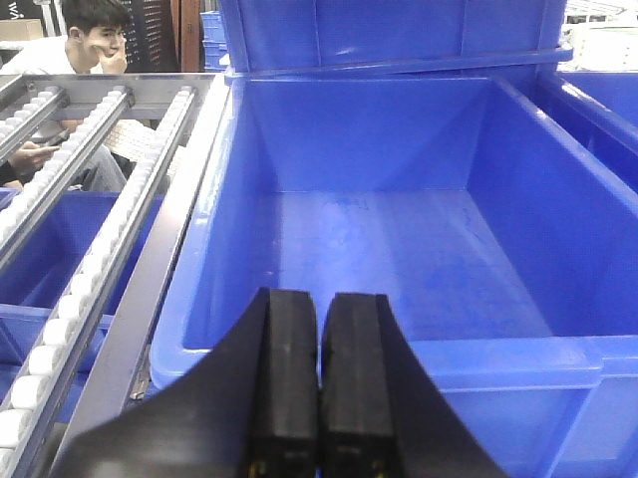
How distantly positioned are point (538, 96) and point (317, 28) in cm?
31.3

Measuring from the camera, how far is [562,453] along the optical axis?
0.300 m

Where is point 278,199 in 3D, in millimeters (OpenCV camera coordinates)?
(-39, -25, 706)

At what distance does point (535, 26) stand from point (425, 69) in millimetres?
151

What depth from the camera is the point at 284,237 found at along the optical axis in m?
0.632

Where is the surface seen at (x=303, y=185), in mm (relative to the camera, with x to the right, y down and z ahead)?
(-3, -46, 717)

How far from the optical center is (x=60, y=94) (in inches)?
44.65

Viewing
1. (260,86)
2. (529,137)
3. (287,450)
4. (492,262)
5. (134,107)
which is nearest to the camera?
(287,450)

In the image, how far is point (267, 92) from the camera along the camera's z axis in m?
0.633

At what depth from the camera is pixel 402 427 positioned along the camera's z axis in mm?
74

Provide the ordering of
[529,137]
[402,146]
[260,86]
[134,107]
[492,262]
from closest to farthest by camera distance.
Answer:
[529,137]
[492,262]
[260,86]
[402,146]
[134,107]

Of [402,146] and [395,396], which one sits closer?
[395,396]

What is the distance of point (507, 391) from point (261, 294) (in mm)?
214

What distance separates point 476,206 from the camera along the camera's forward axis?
0.682 m

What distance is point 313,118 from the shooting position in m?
0.656

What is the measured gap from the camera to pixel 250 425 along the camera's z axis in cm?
7.2

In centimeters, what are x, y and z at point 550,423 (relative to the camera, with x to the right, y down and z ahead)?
(14.5, 12.3, 29.3)

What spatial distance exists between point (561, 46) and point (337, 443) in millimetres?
736

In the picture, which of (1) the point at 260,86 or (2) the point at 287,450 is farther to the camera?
(1) the point at 260,86

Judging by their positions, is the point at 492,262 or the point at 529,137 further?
the point at 492,262

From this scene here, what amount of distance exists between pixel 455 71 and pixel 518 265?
0.276 meters

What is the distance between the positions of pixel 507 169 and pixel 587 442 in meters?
0.347

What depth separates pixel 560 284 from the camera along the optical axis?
475 mm
